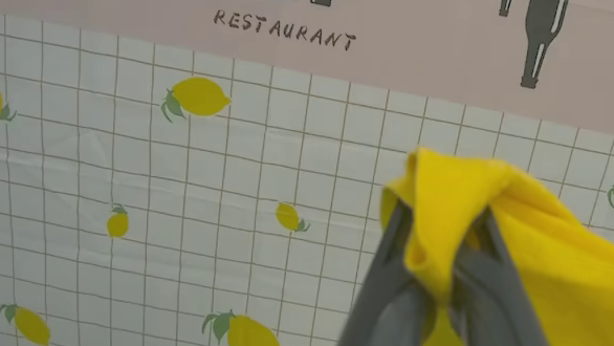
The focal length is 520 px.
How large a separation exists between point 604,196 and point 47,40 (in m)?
0.740

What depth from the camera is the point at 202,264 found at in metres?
0.767

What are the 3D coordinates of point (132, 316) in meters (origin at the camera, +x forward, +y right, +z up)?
(0.821, -0.248, -0.207)

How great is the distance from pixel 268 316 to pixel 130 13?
44.3cm

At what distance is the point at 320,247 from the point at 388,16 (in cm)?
32.3

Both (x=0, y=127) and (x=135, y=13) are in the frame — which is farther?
(x=0, y=127)

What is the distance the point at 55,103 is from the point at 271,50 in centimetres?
29.9

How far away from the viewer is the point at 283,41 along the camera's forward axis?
0.639 m

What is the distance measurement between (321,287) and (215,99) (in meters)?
0.294

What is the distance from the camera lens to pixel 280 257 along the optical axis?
73.6cm

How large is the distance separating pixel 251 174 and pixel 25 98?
308 mm

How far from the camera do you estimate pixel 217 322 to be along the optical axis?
794 mm

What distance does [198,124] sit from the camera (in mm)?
699

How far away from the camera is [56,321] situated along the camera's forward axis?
0.855 meters

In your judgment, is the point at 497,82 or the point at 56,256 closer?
the point at 497,82

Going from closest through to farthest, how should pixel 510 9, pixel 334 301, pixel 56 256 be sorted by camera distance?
pixel 510 9 → pixel 334 301 → pixel 56 256

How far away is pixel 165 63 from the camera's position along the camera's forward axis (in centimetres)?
68.3

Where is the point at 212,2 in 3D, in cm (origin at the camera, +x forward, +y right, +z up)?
(64.4, -11.1, 20.7)

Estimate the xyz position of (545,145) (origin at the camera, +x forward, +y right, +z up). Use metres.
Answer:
(0.603, 0.301, 0.036)

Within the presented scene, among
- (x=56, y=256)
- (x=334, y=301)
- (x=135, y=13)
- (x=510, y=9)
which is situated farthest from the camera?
(x=56, y=256)

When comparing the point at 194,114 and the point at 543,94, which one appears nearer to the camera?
the point at 543,94

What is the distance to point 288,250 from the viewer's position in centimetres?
72.9

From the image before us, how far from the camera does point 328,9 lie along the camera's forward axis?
2.017 feet
